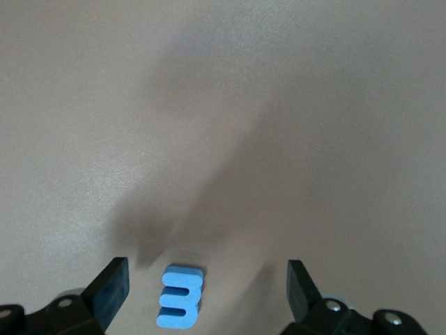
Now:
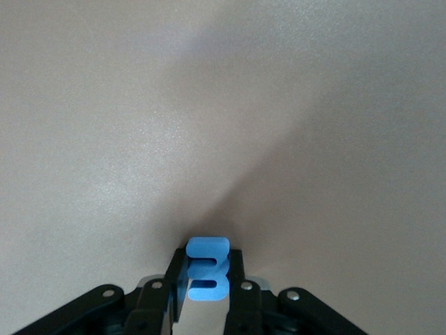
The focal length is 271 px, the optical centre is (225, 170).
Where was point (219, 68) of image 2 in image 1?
[148, 117]
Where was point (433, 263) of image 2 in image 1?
[361, 263]
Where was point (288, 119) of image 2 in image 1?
[216, 155]
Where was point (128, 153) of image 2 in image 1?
[73, 202]
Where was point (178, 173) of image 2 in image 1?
[123, 215]
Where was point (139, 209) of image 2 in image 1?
[90, 254]
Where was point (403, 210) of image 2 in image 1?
[329, 220]
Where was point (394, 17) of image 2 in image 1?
[291, 61]
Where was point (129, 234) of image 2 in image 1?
[83, 279]
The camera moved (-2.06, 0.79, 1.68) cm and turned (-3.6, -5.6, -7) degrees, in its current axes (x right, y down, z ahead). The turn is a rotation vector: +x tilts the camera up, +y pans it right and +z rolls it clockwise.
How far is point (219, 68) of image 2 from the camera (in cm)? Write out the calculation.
Match in image 1: (148, 117)
Lens distortion: small
Corrected for the turn = (148, 117) rotated by (3.6, 5.6, 7) degrees = (183, 93)
Disparity in x = 183 − 219 = -36 px
Pixels from centre = 183 − 225 = -42 px
Depth = (focal length × move right − pixels from centre × move ahead) ÷ disparity = (271 × (-2.06) − (-42) × 1.68) ÷ (-36) = (-558.26 − (-70.56)) ÷ (-36) = -487.7 ÷ (-36) = 13.5 cm
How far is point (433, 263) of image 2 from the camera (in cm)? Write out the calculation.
Match in image 1: (361, 263)
Lens distortion: small
Corrected for the turn = (361, 263) rotated by (3.6, 5.6, 7) degrees = (380, 267)
Disparity in x = 380 − 433 = -53 px
Pixels from centre = 380 − 225 = 155 px
Depth = (focal length × move right − pixels from centre × move ahead) ÷ disparity = (271 × (-2.06) − 155 × 1.68) ÷ (-53) = (-558.26 − 260.4) ÷ (-53) = -818.66 ÷ (-53) = 15.4 cm
